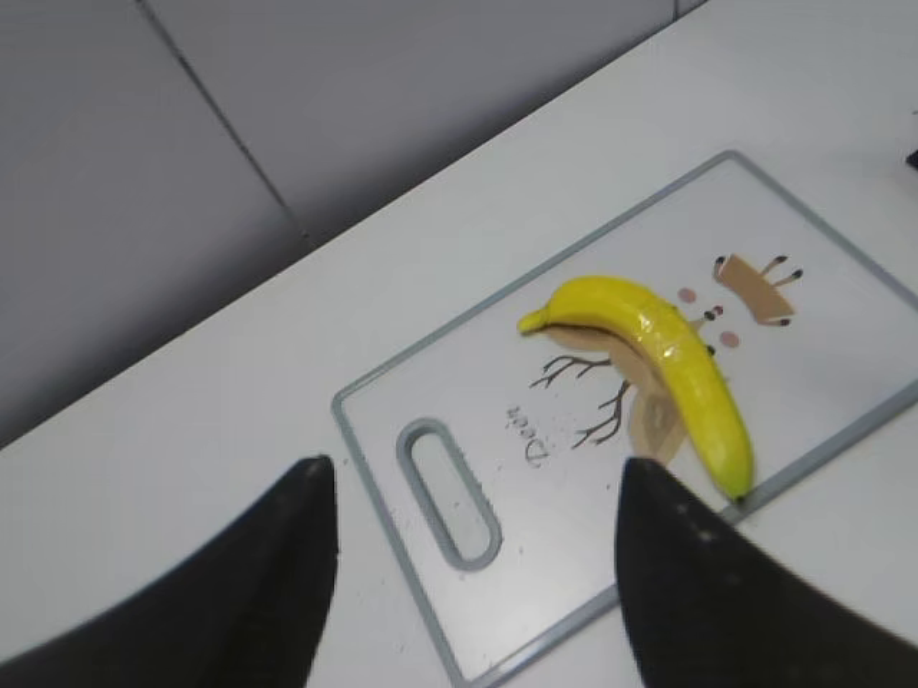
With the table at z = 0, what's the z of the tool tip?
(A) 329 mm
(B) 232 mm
A
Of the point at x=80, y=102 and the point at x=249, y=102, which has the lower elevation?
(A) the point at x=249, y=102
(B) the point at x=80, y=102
A
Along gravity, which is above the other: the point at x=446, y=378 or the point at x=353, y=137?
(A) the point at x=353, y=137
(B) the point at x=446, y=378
A
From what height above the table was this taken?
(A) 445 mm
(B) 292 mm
A
